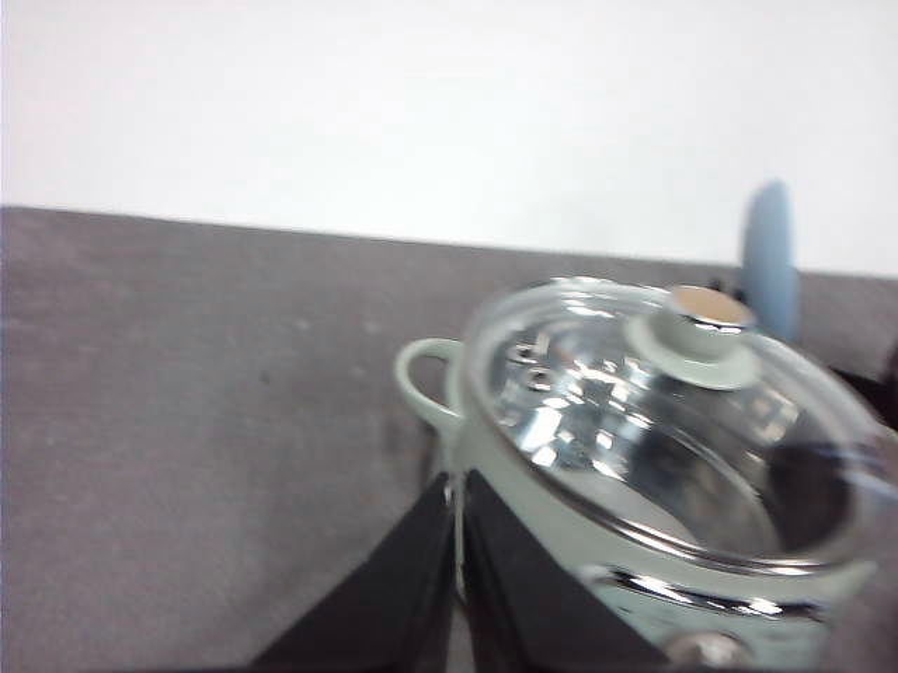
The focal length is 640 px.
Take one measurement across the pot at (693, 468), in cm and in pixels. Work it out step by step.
Real span ≈ 24.3 cm
Opposite edges: (487, 302), (849, 596)
Span in the image = √((849 − 487)² + (596 − 302)²) = 466 px
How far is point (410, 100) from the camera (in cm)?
71.3
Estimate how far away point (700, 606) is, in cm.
26.8
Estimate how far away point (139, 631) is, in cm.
33.9
